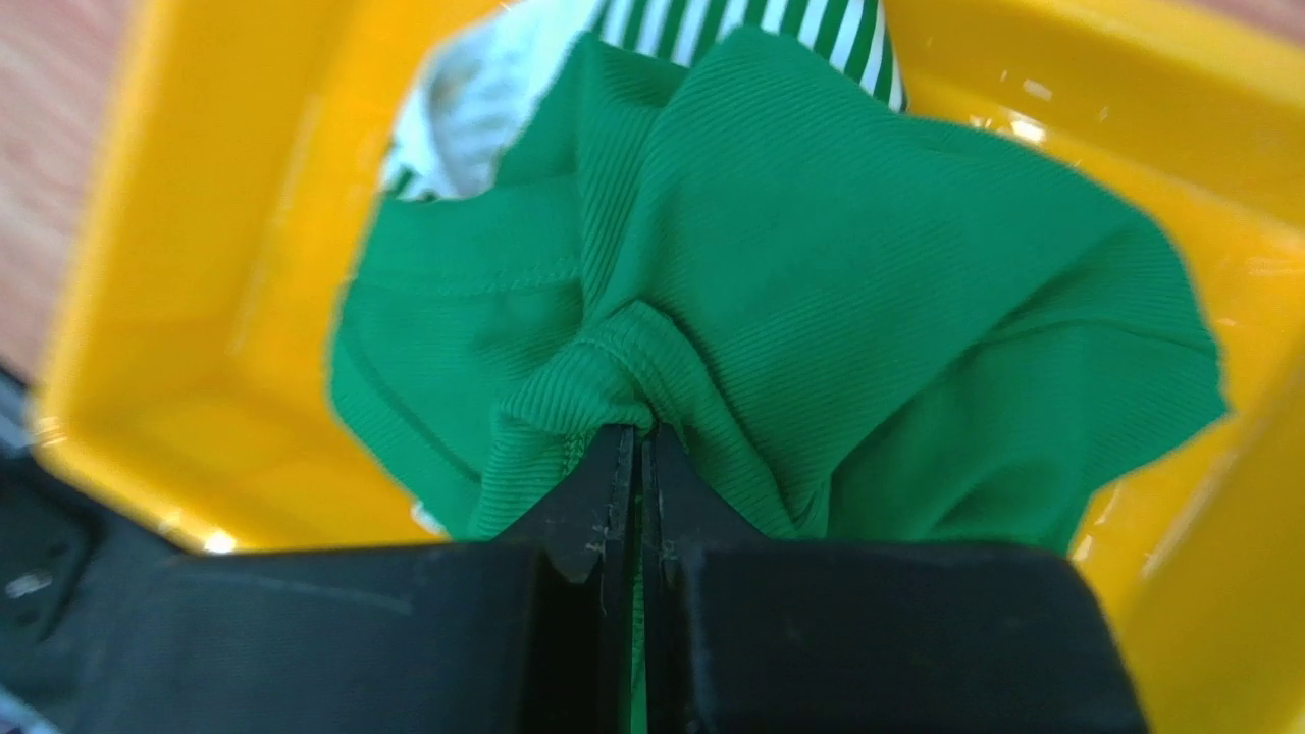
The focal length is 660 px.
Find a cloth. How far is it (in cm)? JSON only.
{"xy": [868, 299], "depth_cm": 13.6}
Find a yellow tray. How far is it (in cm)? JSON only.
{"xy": [184, 424], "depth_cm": 24.5}
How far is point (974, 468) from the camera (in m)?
0.141
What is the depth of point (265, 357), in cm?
26.8
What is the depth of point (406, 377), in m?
0.163
